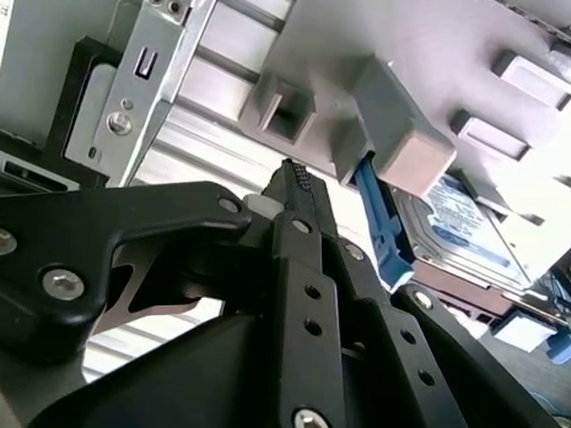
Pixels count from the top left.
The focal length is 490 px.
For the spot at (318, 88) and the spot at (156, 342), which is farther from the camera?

The spot at (156, 342) is more distant.

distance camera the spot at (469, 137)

It's 0.354 m away.

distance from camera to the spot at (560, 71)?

0.342 m, roughly.

